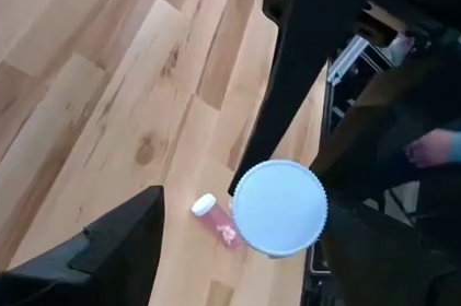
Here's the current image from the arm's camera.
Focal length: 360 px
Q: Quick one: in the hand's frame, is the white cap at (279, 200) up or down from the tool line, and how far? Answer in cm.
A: Go 0.8 cm up.
